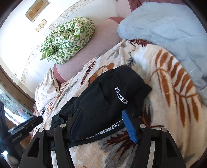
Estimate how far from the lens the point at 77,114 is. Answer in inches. About 3.8 in.
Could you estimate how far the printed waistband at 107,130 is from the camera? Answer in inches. About 6.3 in.
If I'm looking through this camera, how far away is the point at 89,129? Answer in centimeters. About 18.0 cm.
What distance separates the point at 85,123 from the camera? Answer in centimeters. About 19.6 cm.
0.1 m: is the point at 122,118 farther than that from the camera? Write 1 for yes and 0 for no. 1
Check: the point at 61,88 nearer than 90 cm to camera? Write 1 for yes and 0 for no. 1
